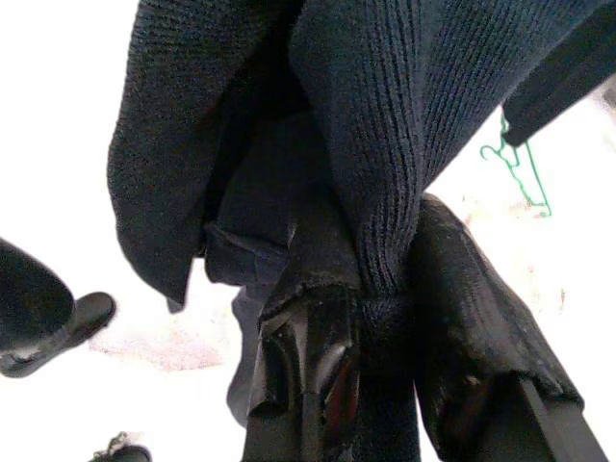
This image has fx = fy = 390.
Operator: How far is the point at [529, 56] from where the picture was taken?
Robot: Around 6.9 centimetres.
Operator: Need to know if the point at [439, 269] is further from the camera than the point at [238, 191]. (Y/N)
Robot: N
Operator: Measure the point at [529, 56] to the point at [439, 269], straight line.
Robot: Around 4.2 centimetres, point to point.
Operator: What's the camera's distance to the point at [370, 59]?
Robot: I'd say 6.0 centimetres.
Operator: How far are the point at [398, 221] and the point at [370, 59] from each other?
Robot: About 2.7 centimetres, straight-line.
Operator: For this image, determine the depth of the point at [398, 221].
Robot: Its depth is about 6.6 centimetres.
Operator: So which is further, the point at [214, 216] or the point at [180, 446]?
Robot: That would be the point at [180, 446].
